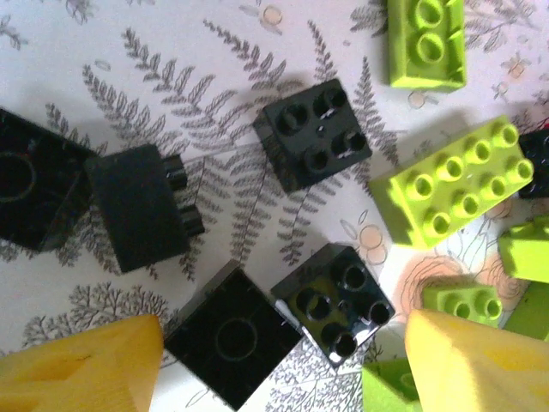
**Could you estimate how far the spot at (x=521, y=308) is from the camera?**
15.8 centimeters or so.

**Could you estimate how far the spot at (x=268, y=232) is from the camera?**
13.0 centimeters or so.

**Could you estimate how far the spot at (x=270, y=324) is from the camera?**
10.6 centimeters or so.

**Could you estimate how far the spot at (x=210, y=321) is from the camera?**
10.2 centimeters or so.

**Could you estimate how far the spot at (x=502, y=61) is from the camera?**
16.6 centimeters or so.

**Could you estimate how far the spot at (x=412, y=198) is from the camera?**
12.6 centimeters or so.

